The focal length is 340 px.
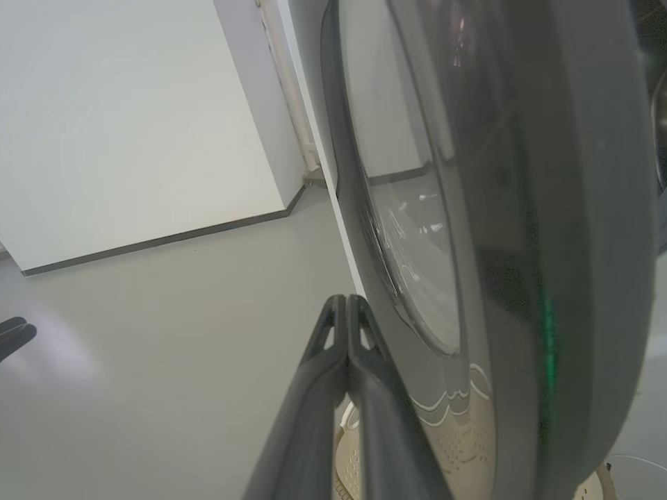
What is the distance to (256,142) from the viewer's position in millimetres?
1774

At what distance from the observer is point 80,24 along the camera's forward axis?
145.7cm

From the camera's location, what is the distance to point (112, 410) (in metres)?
0.857

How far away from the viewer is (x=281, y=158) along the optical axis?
197.6 centimetres

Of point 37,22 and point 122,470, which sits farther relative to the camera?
point 37,22

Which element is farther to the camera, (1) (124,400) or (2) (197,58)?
(2) (197,58)

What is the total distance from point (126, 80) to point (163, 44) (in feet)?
0.769

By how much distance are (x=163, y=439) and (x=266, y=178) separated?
1378 millimetres

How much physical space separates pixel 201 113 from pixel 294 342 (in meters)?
1.291

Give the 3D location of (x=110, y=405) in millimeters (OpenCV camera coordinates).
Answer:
(-598, 414, 870)

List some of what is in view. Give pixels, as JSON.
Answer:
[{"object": "door", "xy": [586, 207]}]

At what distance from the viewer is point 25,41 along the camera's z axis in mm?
1437

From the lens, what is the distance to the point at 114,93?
1512mm

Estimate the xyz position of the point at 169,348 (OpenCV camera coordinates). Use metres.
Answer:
(-0.524, 0.314, 1.061)

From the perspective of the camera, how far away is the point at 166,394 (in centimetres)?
86.4

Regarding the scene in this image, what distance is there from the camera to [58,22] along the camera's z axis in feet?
4.802

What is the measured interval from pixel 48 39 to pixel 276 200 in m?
1.167
